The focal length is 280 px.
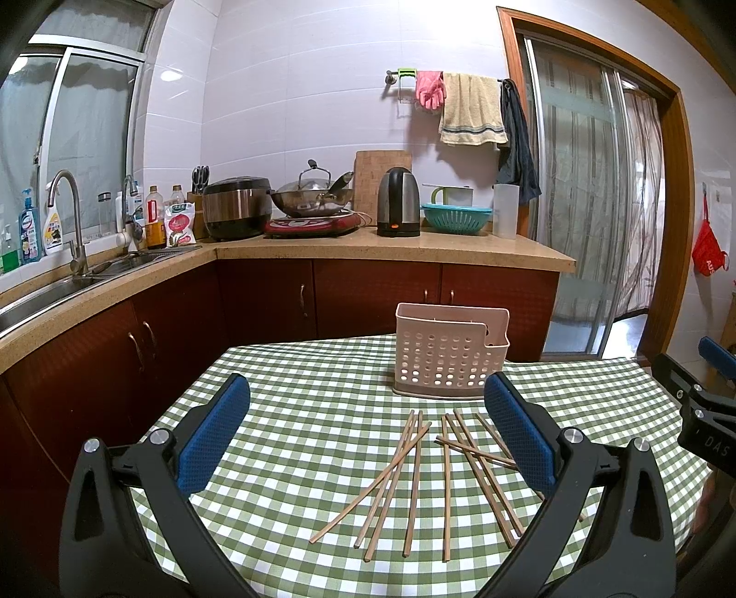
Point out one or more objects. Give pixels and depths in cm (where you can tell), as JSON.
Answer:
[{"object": "pink perforated utensil holder", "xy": [449, 352], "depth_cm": 41.6}, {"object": "rice cooker", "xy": [235, 206], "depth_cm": 92.5}, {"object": "sink", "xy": [55, 284]}, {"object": "kitchen counter", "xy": [391, 248], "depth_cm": 74.6}, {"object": "green checked tablecloth", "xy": [299, 414], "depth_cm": 41.2}]

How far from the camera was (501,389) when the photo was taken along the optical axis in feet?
0.319

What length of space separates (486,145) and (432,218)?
0.501 m

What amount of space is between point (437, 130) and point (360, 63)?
521mm

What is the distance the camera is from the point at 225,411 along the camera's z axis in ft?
0.288

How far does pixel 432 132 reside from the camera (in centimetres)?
111.3

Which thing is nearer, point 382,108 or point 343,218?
point 343,218

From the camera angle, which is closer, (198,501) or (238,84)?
(198,501)

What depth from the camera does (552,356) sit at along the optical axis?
1.546m

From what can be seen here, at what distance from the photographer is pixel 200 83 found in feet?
3.634

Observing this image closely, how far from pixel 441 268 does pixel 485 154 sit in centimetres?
75.2

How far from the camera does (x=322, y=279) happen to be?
822 millimetres

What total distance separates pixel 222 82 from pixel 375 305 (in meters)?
1.583

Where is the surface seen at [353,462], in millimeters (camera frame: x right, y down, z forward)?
(-17, 218, 327)

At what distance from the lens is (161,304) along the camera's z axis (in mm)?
624

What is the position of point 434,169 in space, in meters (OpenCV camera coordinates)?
(0.305, -0.577, 1.171)

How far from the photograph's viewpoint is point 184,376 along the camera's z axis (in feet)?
2.317

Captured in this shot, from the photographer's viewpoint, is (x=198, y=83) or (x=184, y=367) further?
(x=198, y=83)
